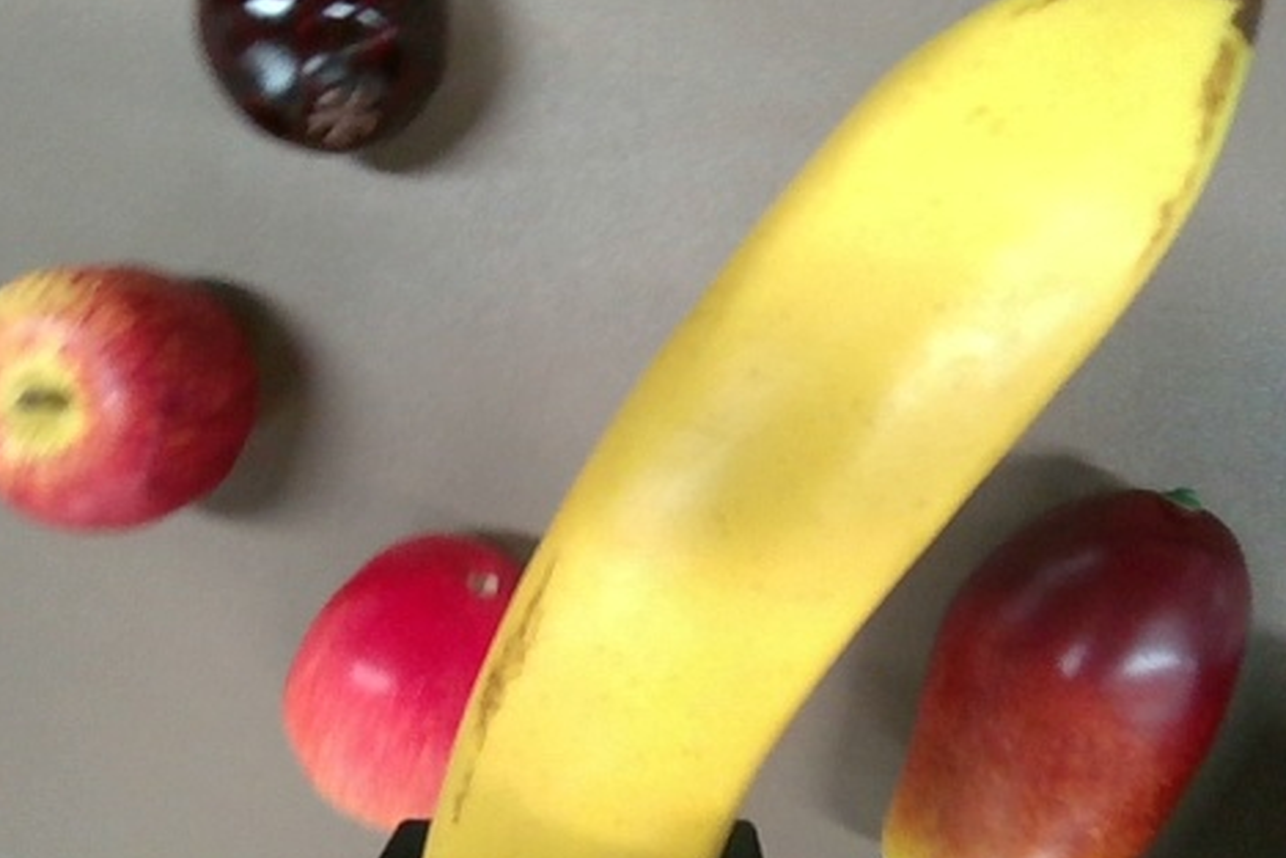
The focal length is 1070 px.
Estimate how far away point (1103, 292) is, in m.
0.096
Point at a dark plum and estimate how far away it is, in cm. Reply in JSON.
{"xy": [325, 23], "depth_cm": 24.9}
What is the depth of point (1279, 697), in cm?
28.2
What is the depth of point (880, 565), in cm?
10.3
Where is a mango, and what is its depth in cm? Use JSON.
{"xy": [1078, 699], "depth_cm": 23.6}
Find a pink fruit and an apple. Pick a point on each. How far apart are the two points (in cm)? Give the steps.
Pink fruit: at (413, 683), depth ≈ 25.8 cm
Apple: at (100, 394), depth ≈ 27.0 cm
Difference across the image ≈ 10.9 cm
Depth difference = 27.0 − 25.8 = 1.2 cm
Total distance = √(difference across the image² + depth difference²) = √(10.9² + 1.2²) = 11.0 cm
